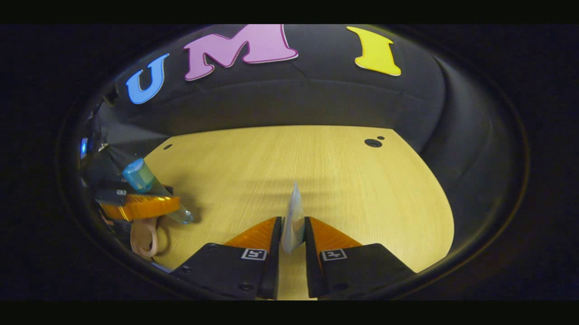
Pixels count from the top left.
### Calculate the distance from the spot at [218, 97] to the spot at [286, 130]. (in cm)
Approximately 31.3 cm.

### If you measured from the camera, would the spot at [245, 248] or the spot at [218, 97] be closer?
The spot at [245, 248].

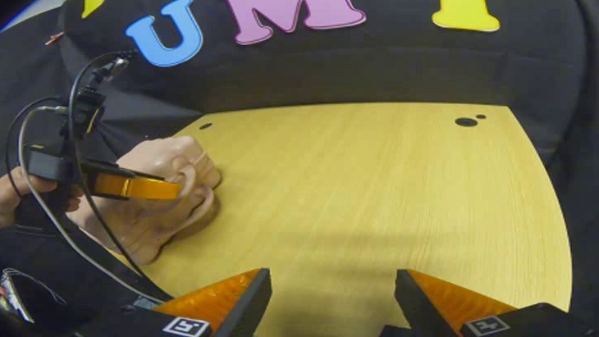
### Calculate the distance from the suitcase at [160, 214] to the table at [373, 206]. (in cm)
Approximately 36.6 cm.

### If you measured from the camera, would the suitcase at [160, 214] or the spot at [343, 141] be closer?
The suitcase at [160, 214].

